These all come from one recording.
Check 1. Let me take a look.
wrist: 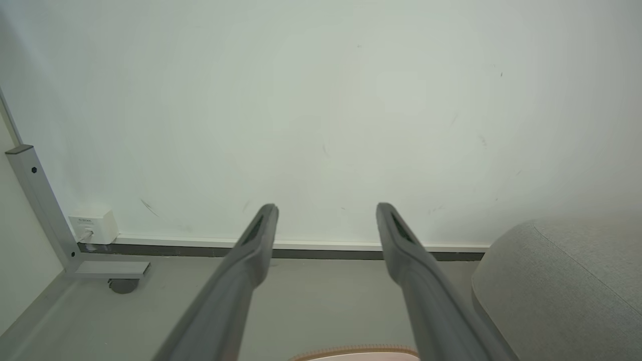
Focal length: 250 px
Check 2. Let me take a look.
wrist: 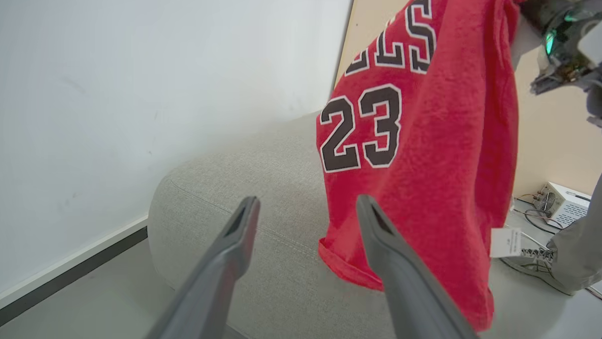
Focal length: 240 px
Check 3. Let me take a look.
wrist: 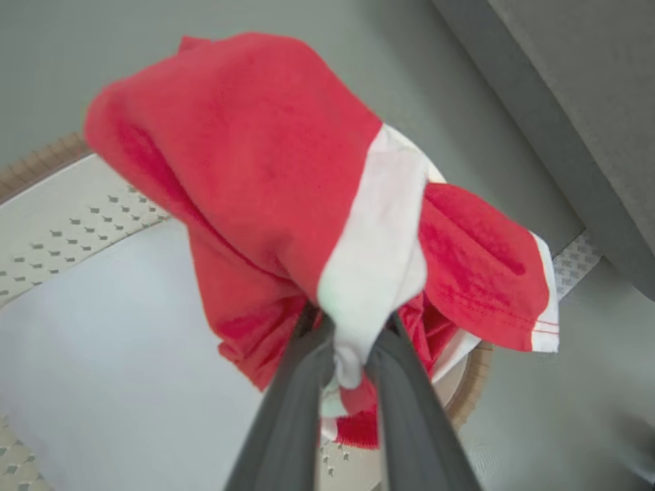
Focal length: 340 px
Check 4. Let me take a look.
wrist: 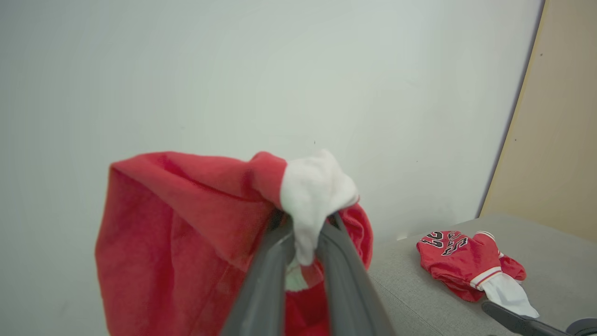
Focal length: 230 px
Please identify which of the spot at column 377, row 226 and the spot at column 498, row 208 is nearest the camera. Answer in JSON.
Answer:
{"estimate": "spot at column 377, row 226"}
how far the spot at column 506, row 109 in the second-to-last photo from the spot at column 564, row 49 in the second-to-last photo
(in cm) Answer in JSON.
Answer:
{"estimate_cm": 12.8}
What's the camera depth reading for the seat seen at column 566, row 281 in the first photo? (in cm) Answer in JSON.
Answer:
{"estimate_cm": 38.8}
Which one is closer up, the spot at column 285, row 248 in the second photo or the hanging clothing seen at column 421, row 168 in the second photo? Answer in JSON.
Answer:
{"estimate": "hanging clothing seen at column 421, row 168 in the second photo"}
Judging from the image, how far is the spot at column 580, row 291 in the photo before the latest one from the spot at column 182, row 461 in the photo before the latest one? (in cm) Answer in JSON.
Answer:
{"estimate_cm": 41.0}
